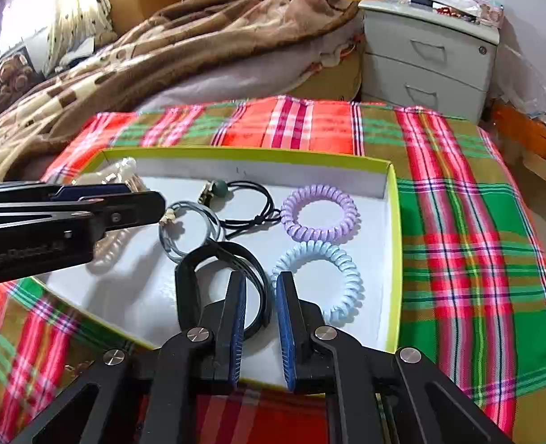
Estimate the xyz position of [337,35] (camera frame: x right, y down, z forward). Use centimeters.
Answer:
(19.2, -52.4, 63.8)

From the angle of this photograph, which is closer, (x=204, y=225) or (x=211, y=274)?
(x=211, y=274)

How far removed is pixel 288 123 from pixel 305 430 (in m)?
0.255

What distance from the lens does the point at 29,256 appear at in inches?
2.51

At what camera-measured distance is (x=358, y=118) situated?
26.3 centimetres

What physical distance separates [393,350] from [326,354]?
5.3 cm

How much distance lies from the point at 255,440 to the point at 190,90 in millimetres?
536

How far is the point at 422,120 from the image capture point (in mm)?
264

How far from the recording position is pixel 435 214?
184 millimetres

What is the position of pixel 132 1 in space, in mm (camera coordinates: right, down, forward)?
(-943, -1507, 1241)

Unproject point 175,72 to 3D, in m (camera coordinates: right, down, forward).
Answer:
(-0.189, -0.293, 0.462)

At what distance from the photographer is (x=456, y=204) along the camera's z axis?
0.185 meters

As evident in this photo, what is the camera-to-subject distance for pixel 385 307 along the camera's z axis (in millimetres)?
136

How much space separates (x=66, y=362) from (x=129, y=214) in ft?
0.419

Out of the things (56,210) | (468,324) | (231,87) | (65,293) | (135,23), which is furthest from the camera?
(135,23)

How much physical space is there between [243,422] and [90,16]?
278.0cm

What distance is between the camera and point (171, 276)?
0.577 ft

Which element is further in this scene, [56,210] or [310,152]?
[310,152]

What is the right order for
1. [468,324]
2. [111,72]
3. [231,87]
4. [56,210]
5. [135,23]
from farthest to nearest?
[135,23] > [111,72] > [231,87] > [468,324] > [56,210]

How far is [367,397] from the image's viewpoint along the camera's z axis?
0.174ft

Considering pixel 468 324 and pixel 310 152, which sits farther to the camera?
pixel 310 152

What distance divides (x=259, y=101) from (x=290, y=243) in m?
0.202

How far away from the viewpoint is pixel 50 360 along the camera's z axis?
136 mm
